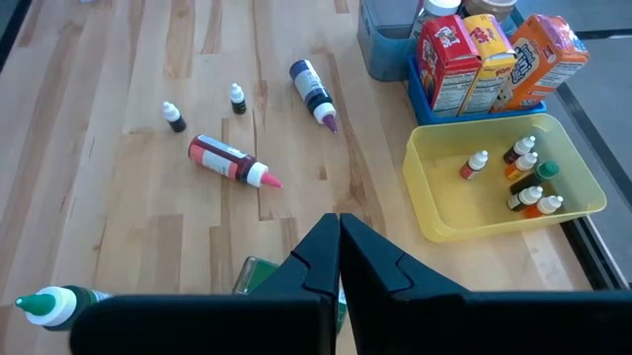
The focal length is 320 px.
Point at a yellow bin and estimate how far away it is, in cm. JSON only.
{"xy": [461, 211], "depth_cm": 38.7}
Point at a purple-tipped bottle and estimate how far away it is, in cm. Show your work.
Pixel: (308, 83)
Opposite edges: (305, 104), (327, 90)
Apparent span = sqrt((327 - 305)^2 + (104 - 90)^2) = 26 px
True span: about 3.4 cm
Distance = focal length * true span / apparent span = 320 * 3.4 / 26 = 41.8 cm
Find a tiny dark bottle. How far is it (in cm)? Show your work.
Pixel: (238, 98)
Opposite edges: (234, 83), (240, 114)
Apparent span = sqrt((240 - 234)^2 + (114 - 83)^2) = 32 px
True span: about 4.4 cm
Distance = focal length * true span / apparent span = 320 * 4.4 / 32 = 44.0 cm
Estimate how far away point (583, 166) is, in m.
0.345
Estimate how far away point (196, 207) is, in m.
0.378
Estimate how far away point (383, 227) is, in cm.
37.4
